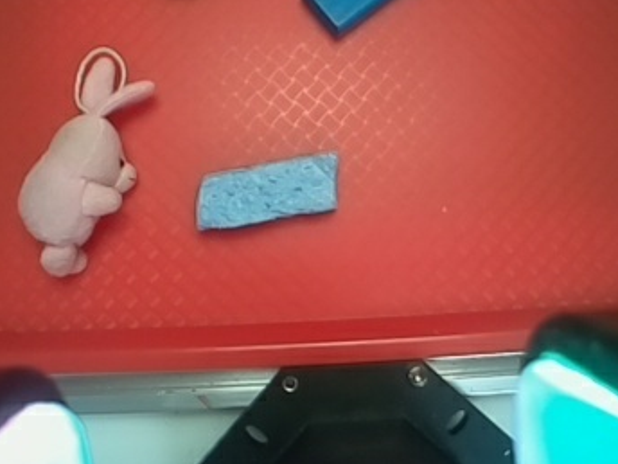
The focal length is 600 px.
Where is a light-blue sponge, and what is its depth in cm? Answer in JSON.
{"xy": [268, 191], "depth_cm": 27.0}
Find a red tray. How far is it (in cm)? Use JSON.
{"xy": [556, 205], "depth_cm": 29.3}
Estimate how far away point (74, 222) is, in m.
0.26
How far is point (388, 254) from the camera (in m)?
0.29
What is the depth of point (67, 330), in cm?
28.3
